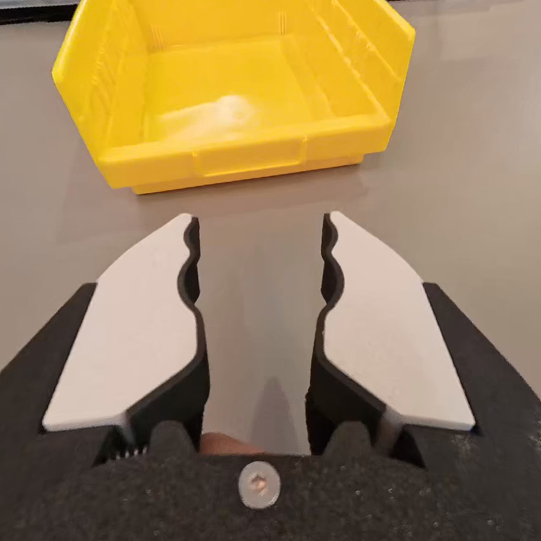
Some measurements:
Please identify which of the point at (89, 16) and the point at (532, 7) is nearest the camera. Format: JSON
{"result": "point at (89, 16)"}

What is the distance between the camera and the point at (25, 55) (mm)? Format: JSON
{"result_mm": 413}

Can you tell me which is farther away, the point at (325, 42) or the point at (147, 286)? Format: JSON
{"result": "point at (325, 42)"}

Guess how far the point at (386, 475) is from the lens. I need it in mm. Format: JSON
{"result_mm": 53}

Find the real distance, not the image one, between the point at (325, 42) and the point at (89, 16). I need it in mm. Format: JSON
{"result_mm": 209}

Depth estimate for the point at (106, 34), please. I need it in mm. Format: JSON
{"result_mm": 269}

